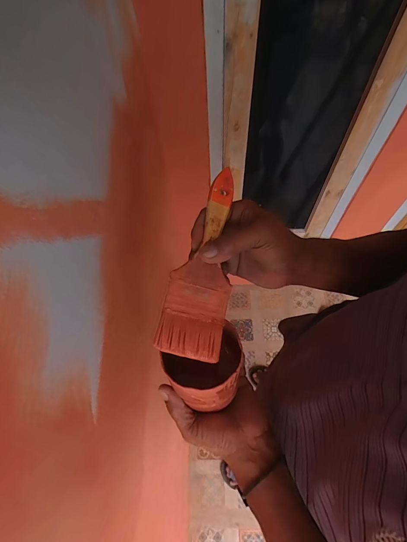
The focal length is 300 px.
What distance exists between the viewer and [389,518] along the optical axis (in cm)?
19.0

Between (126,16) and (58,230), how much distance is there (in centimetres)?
45.7

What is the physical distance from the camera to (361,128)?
770 mm

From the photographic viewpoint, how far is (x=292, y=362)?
41.4 cm

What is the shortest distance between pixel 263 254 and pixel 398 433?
181mm

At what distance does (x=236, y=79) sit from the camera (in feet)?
2.277

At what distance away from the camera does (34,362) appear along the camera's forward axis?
0.238 meters

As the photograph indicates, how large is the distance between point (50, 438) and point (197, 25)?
2.438 ft

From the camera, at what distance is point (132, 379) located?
501mm

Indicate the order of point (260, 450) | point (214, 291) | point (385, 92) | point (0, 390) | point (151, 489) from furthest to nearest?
point (151, 489) → point (385, 92) → point (260, 450) → point (214, 291) → point (0, 390)

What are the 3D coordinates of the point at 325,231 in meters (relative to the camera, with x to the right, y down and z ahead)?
(0.473, -0.154, 1.152)

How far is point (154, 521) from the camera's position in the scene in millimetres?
1097

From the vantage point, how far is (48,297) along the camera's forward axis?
0.260 meters

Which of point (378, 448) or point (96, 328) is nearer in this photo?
point (378, 448)

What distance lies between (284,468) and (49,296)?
1.039ft

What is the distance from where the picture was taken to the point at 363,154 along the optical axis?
0.841m

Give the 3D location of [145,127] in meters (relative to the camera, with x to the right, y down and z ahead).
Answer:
(-0.149, -0.372, 0.764)

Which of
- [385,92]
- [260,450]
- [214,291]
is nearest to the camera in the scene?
[214,291]

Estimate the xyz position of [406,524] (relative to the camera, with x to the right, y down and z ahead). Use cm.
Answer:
(12.4, 15.5, 18.1)

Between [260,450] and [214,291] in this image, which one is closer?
[214,291]

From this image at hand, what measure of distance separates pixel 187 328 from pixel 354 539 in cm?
19.9

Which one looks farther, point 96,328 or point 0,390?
point 96,328

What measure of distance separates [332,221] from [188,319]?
3.228 ft
